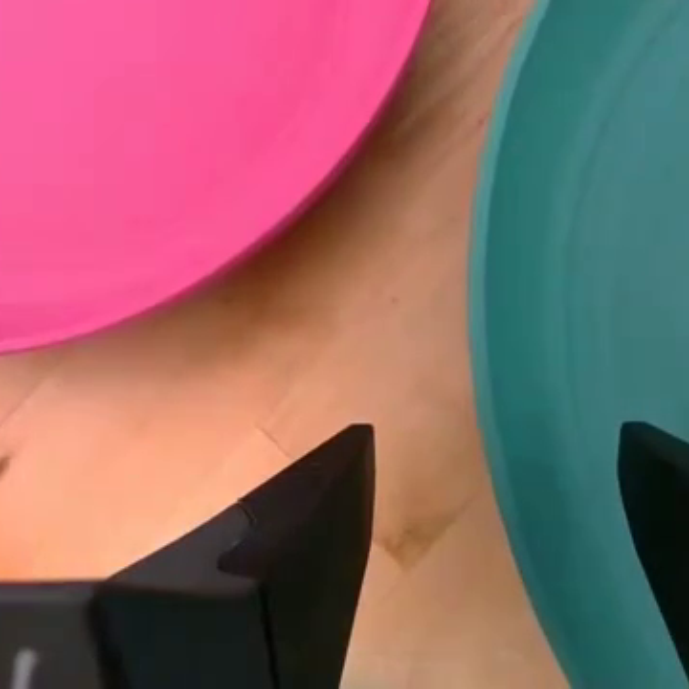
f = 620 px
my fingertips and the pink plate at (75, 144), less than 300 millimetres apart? yes
